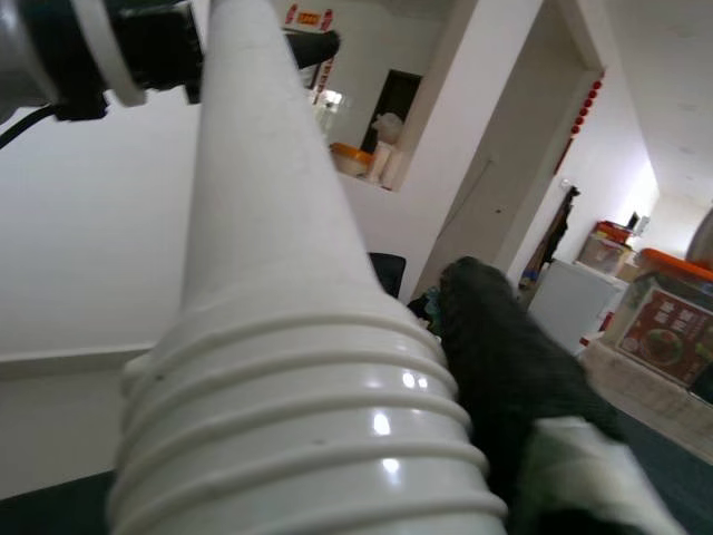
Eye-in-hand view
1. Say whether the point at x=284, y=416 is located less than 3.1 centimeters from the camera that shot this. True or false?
false
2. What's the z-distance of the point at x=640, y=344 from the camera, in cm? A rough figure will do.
approx. 115 centimeters
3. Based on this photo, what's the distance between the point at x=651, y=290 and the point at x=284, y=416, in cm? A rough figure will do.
approx. 133 centimeters
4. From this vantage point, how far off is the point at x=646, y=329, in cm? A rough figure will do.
approx. 115 centimeters
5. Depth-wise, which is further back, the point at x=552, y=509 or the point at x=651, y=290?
the point at x=651, y=290
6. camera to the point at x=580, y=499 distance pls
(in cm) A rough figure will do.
approx. 7 centimeters
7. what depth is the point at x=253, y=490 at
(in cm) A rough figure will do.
approx. 6 centimeters
